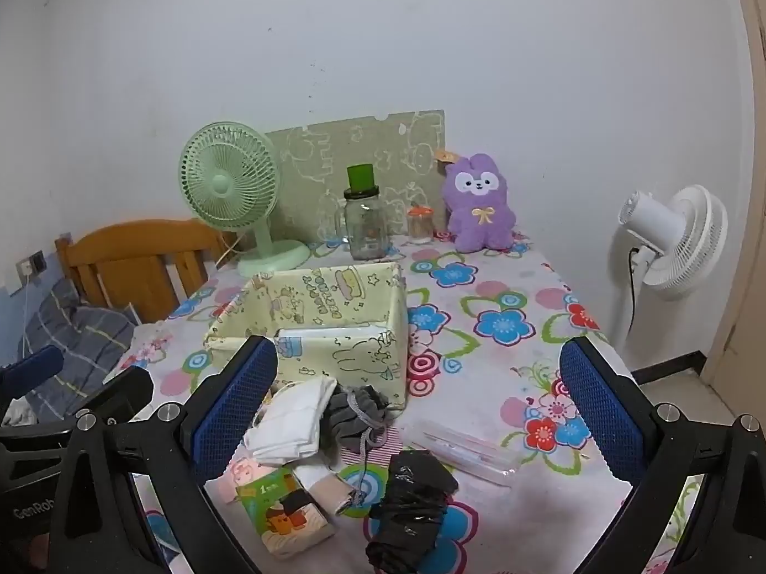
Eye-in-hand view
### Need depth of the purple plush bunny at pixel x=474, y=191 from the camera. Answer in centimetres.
The camera is separated from the purple plush bunny at pixel x=474, y=191 by 66.9 centimetres.

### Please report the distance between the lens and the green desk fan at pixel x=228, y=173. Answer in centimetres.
The distance between the lens and the green desk fan at pixel x=228, y=173 is 52.9 centimetres.

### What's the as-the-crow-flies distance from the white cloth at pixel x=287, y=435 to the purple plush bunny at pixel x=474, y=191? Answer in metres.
From the white cloth at pixel x=287, y=435 to the purple plush bunny at pixel x=474, y=191 it is 0.559 metres.

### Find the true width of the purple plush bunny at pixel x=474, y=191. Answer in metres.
The physical width of the purple plush bunny at pixel x=474, y=191 comes out to 0.120 metres.

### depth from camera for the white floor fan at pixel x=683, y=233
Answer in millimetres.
The white floor fan at pixel x=683, y=233 is at a depth of 593 millimetres.

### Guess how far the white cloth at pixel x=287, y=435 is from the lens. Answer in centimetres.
The camera is separated from the white cloth at pixel x=287, y=435 by 21.7 centimetres.

